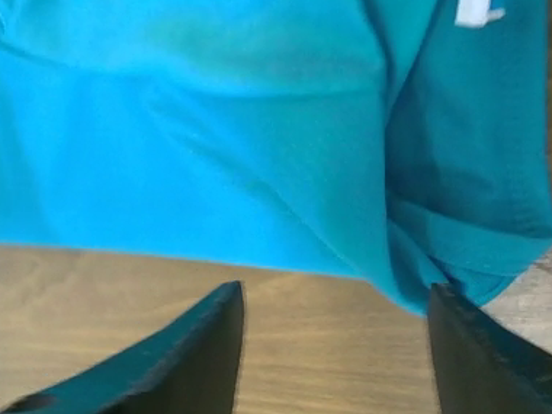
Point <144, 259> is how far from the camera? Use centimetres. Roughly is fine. 31 cm
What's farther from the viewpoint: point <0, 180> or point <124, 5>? point <0, 180>
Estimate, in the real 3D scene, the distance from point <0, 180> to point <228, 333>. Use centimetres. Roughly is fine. 25 cm
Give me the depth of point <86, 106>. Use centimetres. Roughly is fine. 29 cm
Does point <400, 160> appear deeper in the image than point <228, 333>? yes
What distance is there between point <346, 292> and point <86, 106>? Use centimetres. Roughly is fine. 15 cm
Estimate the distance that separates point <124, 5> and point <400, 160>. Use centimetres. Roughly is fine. 13 cm
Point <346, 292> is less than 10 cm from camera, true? no
